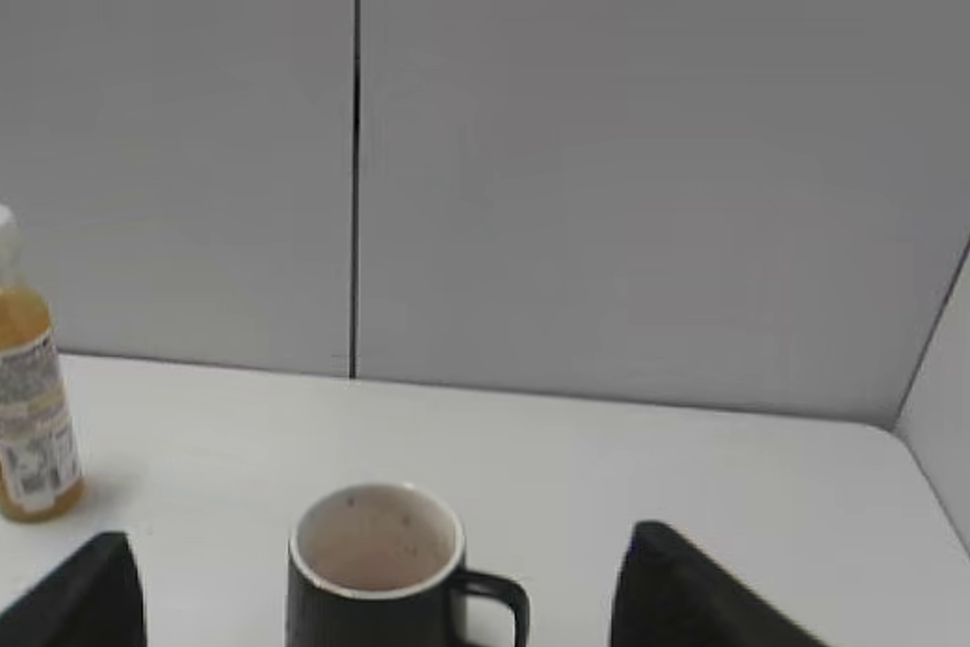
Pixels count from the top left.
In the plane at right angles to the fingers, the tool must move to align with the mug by 0 millimetres to the left and 174 millimetres down.
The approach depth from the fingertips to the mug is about 213 millimetres.
